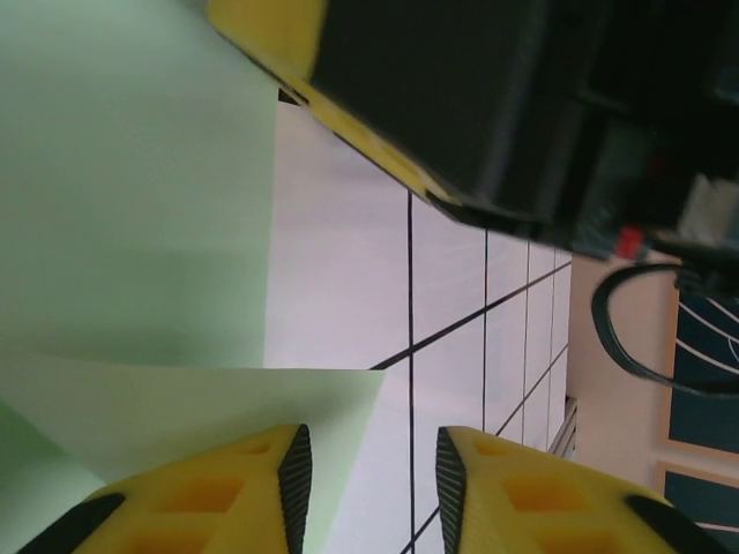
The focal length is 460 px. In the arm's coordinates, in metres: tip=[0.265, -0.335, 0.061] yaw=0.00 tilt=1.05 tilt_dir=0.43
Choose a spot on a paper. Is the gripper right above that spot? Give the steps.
Paper: pixel (129, 420)
Where the gripper would land: (209, 399)
Error right in the picture ≈ -0.026 m
Error up in the picture ≈ 0.005 m, after correcting for the viewing angle (in raw pixels, the point is below the landing spot)
Picture right, in the arm's axes = (cos(yaw), sin(yaw)) = (cos(0.00), sin(0.00)) = (1.000, 0.000)
Picture up, in the arm's axes = (-sin(yaw), cos(yaw)) = (0.000, 1.000)
Move = error right × picture right + error up × picture up = -0.026 × (1.000, 0.000) + 0.005 × (0.000, 1.000) = (-0.026, 0.005) m
Target = tip + move = (0.265, -0.335) + (-0.026, 0.005) = (0.239, -0.330) m
Length of the move = √((-0.026)² + 0.005²) = 0.026 m
Lined up (within 0.02 m)? 0.026 ≥ 0.02, so no
